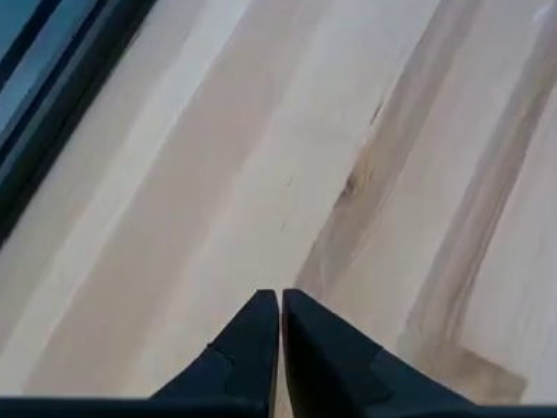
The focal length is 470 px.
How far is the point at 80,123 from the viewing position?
237mm

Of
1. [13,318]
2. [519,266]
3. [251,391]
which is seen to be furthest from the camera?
[13,318]

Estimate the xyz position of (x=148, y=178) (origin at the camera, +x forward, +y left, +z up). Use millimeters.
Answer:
(217, 62, 15)

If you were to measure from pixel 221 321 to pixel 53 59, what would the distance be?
159 millimetres

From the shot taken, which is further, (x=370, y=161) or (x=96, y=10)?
(x=96, y=10)

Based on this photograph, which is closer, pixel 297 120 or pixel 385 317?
pixel 385 317

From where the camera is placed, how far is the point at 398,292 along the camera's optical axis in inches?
6.95

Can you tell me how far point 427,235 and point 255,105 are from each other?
0.096 m

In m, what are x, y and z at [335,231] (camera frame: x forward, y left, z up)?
(0.190, -0.023, -0.009)

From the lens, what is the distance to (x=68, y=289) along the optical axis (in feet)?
0.672

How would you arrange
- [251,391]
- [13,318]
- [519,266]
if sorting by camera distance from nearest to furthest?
1. [251,391]
2. [519,266]
3. [13,318]

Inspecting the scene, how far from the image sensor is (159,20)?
0.249m

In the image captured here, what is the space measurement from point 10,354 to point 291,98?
0.573ft

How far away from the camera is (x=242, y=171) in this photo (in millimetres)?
208

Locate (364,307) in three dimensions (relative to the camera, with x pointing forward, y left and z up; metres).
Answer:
(0.177, -0.032, -0.037)

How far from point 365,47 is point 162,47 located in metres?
0.104

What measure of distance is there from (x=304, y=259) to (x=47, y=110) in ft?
0.484

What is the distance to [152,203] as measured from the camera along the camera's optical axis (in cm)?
21.1

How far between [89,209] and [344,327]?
17.0 centimetres

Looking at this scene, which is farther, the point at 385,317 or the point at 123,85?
the point at 123,85

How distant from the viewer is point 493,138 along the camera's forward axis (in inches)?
7.48

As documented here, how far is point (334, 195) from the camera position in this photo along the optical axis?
195mm

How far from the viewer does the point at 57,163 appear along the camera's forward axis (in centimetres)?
23.2
